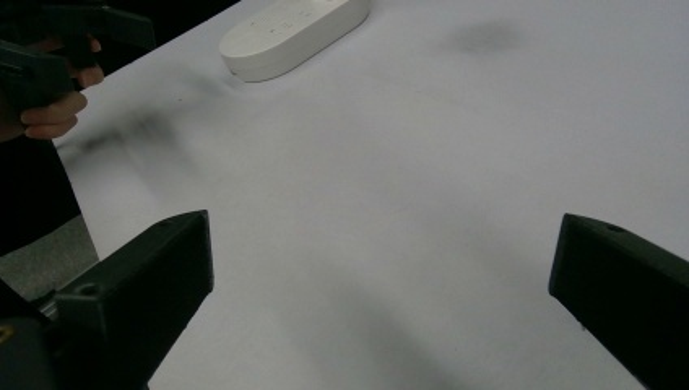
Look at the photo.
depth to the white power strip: 34.7 cm
